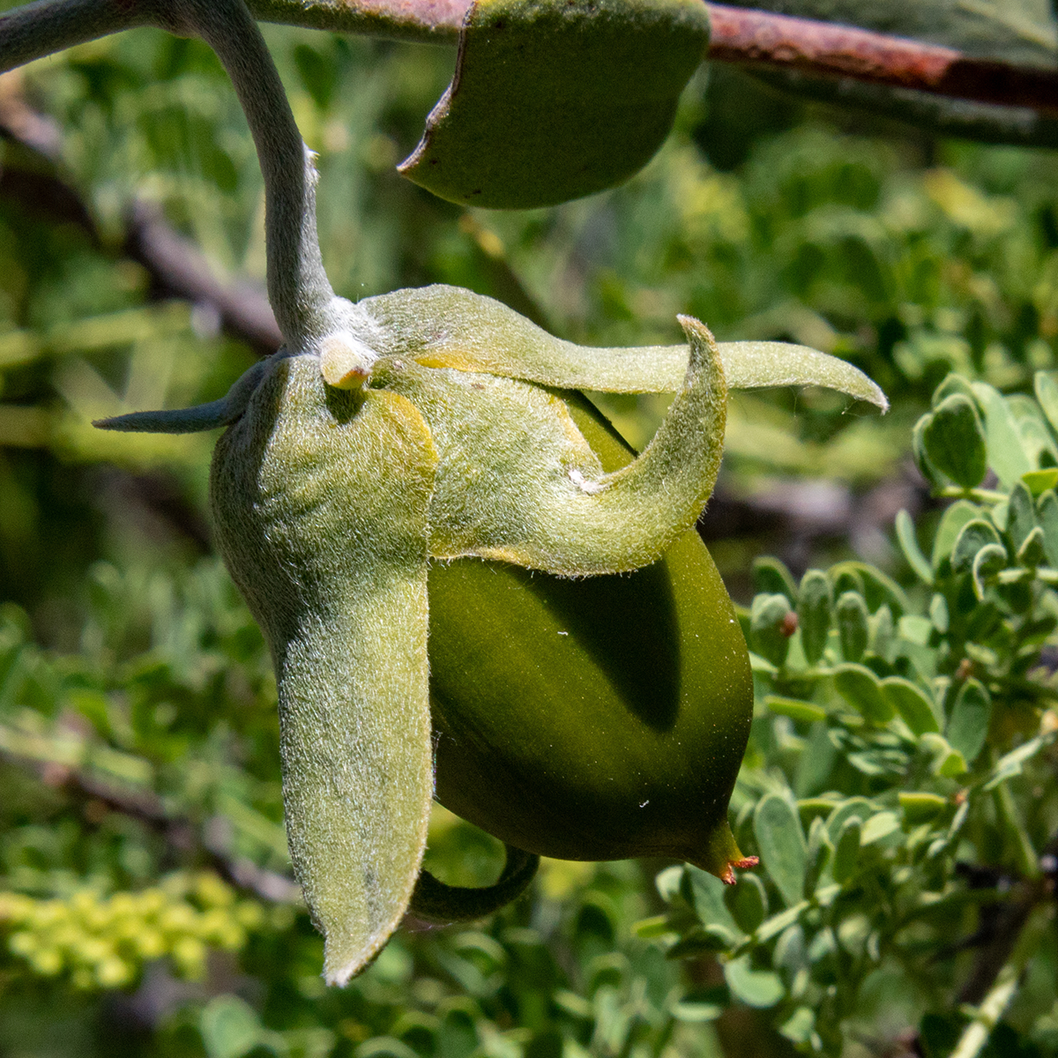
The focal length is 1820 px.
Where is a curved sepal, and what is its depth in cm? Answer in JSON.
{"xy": [338, 636], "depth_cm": 6.5}
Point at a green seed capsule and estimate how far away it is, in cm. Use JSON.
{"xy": [591, 699], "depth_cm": 6.3}
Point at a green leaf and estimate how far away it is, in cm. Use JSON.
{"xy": [781, 845], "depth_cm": 7.5}
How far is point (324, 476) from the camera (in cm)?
6.5
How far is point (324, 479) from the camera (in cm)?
6.5
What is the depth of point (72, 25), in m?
0.06
